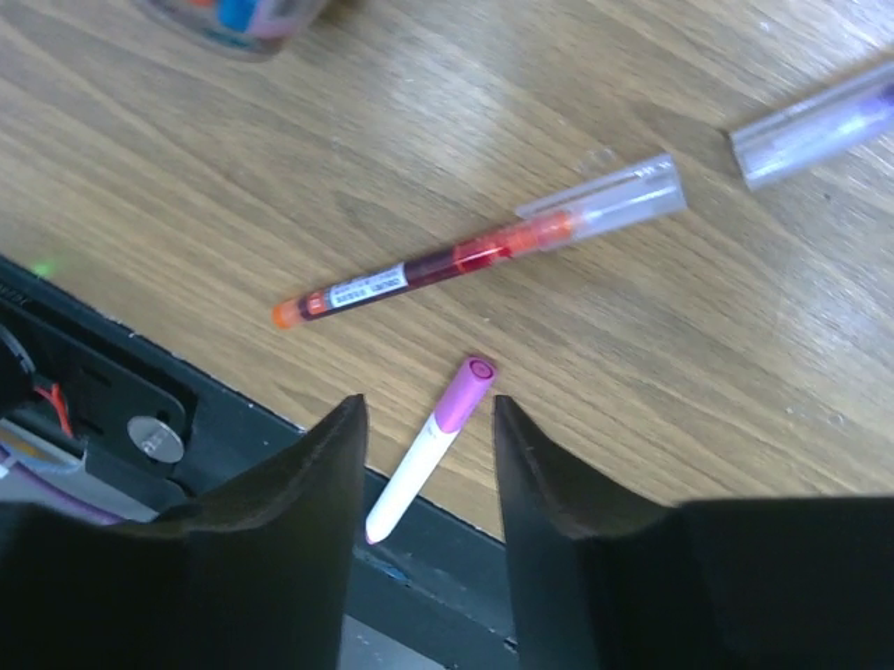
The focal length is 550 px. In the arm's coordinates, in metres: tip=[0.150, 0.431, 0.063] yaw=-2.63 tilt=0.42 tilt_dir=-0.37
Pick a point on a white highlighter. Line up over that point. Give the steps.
White highlighter: pixel (477, 376)
Spot straight below the gripper: (470, 323)
Error right in the picture ≈ 0.005 m
Error up in the picture ≈ -0.015 m
Picture right, in the arm's axes = (cos(yaw), sin(yaw)) = (cos(-2.63), sin(-2.63)) = (-0.872, -0.490)
Picture up, in the arm's axes = (-sin(yaw), cos(yaw)) = (0.490, -0.872)
Move = error right × picture right + error up × picture up = 0.005 × (-0.872, -0.490) + (-0.015) × (0.490, -0.872) = (-0.012, 0.011) m
New position = tip + move = (0.150, 0.431) + (-0.012, 0.011) = (0.138, 0.442) m
Distance to move = √((-0.012)² + 0.011²) = 0.016 m
Lined up before moving (within 0.02 m)? 0.016 < 0.02, so yes
